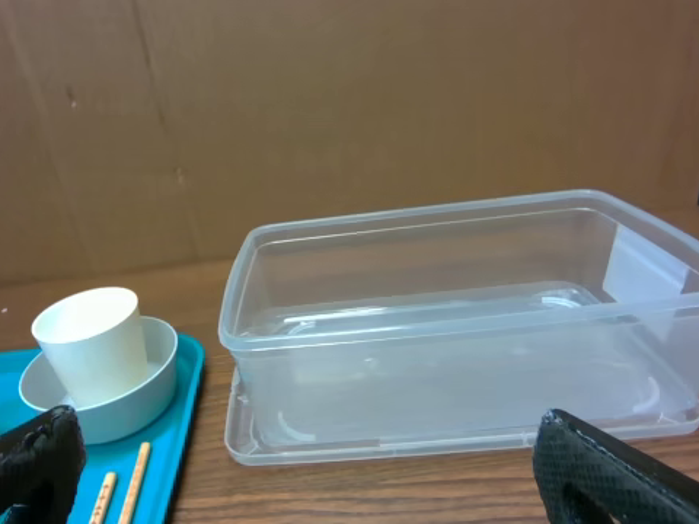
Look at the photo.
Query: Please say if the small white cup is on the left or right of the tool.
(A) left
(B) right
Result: A
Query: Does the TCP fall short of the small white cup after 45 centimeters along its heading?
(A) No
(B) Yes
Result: A
